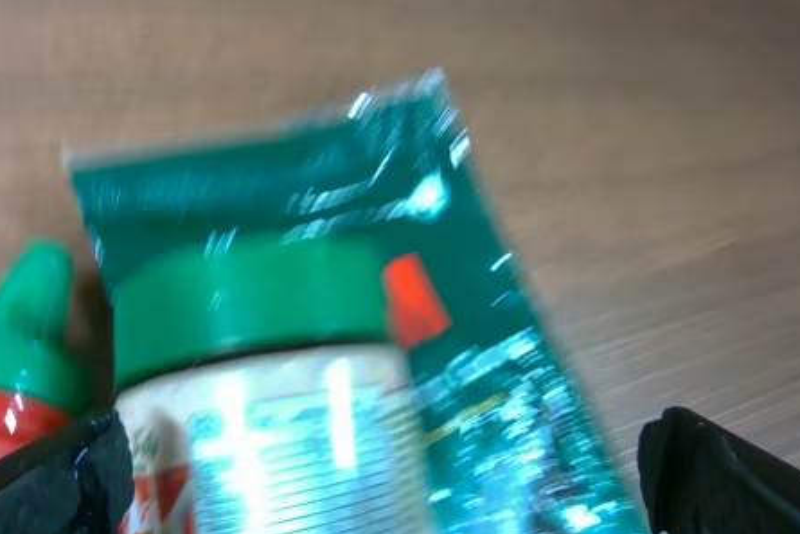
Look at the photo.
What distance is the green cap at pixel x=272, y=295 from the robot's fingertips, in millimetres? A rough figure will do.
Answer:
40 mm
